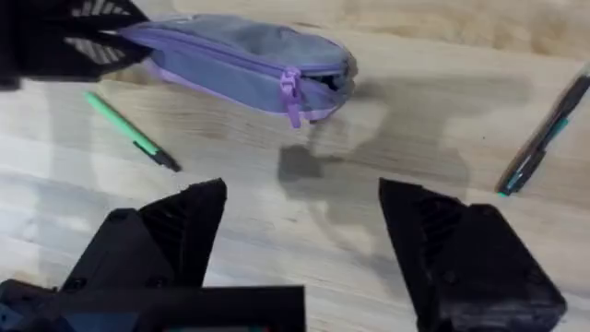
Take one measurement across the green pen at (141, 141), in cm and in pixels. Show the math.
True span ≈ 14.5 cm
Edges: (84, 93), (177, 171)
Span in the image = √((177 − 84)² + (171 − 93)²) = 121 px
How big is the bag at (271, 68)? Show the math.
True span ≈ 19.4 cm
Edges: (144, 22), (348, 97)
Span in the image = √((348 − 144)² + (97 − 22)²) = 217 px
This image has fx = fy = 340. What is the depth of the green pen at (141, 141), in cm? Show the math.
Distance from the camera = focal length × true span ÷ span in the image = 340 × 14.5 ÷ 121 = 40.7 cm
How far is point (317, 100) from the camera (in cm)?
28.2
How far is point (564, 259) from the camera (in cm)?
33.4
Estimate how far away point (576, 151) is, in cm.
32.0
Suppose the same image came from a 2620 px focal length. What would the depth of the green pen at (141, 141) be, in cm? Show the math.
Distance from the camera = focal length × true span ÷ span in the image = 2620 × 14.5 ÷ 121 = 314.0 cm
